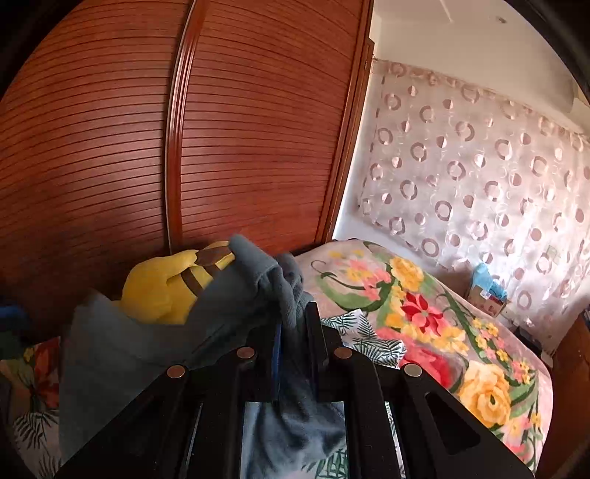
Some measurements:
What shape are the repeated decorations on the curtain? Circles or rings
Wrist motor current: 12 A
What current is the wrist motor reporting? The wrist motor is reporting 12 A.
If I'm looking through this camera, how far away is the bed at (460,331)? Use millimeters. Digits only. 713
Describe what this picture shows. A gripper holds up a grey-blue cloth in a bedroom with a floral-covered bed, tall reddish-brown wooden panels and a patterned curtain.
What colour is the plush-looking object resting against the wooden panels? It is mostly yellow, with some brown.
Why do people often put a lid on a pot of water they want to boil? A lid traps the heat, so the water boils sooner.
